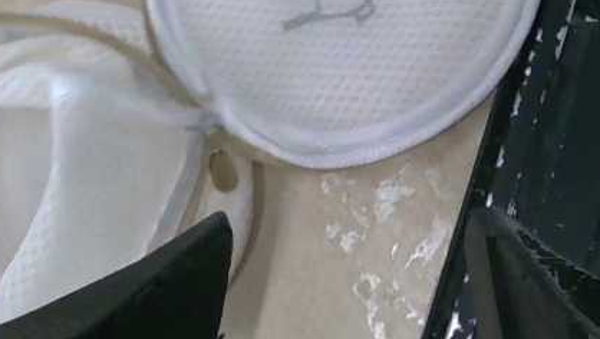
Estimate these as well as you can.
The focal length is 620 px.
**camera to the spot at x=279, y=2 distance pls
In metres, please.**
0.249

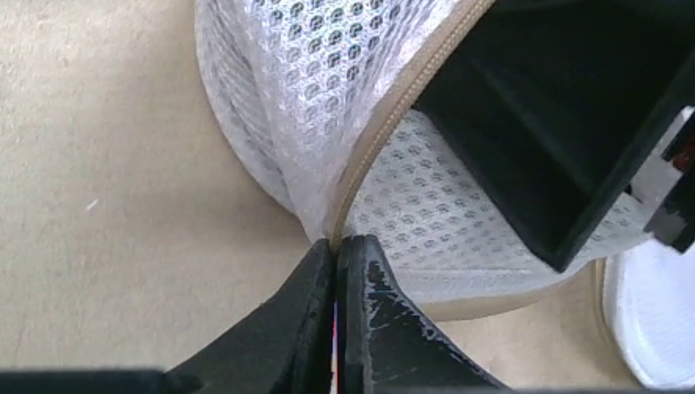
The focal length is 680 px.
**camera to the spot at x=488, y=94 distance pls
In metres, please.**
0.154

